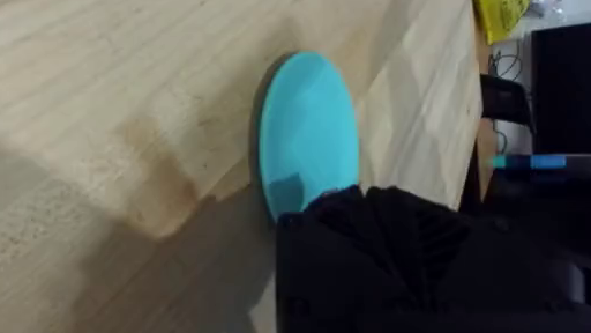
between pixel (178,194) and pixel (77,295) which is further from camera pixel (178,194)
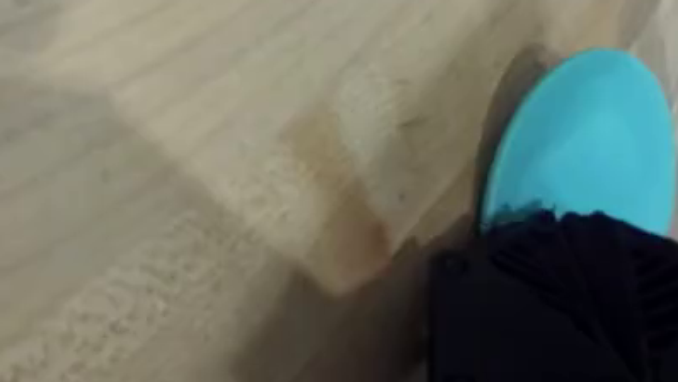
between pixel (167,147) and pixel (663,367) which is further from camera pixel (663,367)
